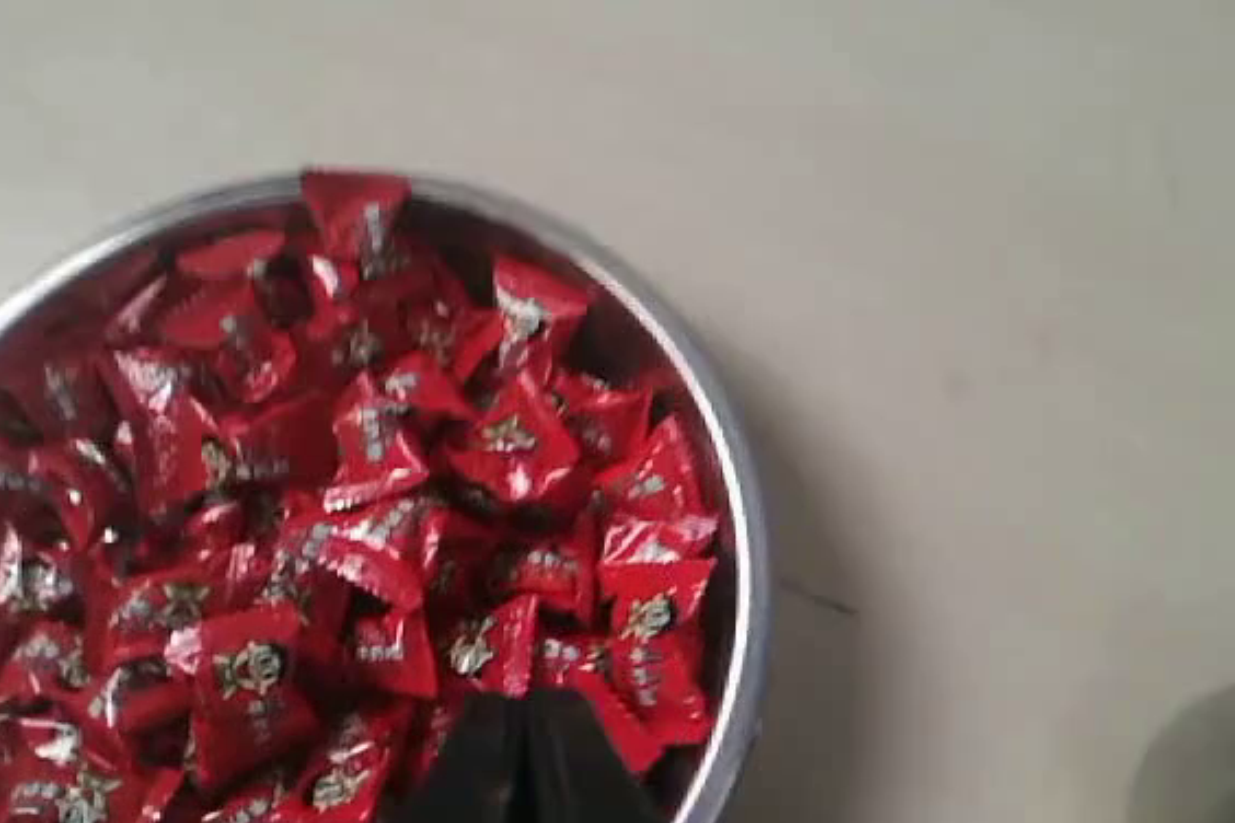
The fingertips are 15.3 centimetres off the table.
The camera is 27.5 centimetres above the table.
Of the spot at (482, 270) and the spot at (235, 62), the spot at (235, 62) is lower.
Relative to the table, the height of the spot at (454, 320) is 1.9 centimetres.
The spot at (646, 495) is 2.0 centimetres above the table.
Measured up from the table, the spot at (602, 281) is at 3.4 centimetres.
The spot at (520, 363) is 1.7 centimetres above the table.
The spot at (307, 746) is 1.8 centimetres above the table.
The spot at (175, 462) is 2.8 centimetres above the table.
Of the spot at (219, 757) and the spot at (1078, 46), the spot at (1078, 46) is lower.
